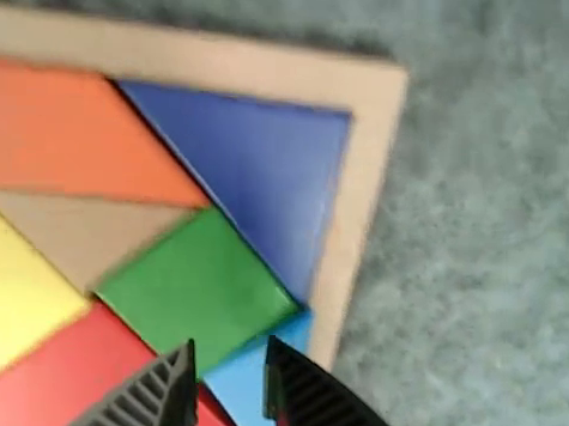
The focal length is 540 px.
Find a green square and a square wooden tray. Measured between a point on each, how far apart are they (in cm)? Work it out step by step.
Green square: at (198, 288), depth ≈ 12.5 cm
Square wooden tray: at (376, 180), depth ≈ 11.6 cm
Difference across the image ≈ 4.5 cm
Depth difference = 12.5 − 11.6 = 0.9 cm
Straight-line distance = √(difference across the image² + depth difference²) = √(4.5² + 0.9²) = 4.6 cm
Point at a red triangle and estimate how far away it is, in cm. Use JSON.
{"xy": [54, 383], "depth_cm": 13.7}
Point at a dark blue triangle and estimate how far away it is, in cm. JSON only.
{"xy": [256, 168], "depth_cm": 11.4}
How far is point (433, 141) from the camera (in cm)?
11.8
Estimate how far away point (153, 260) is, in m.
0.12
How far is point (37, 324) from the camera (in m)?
0.13
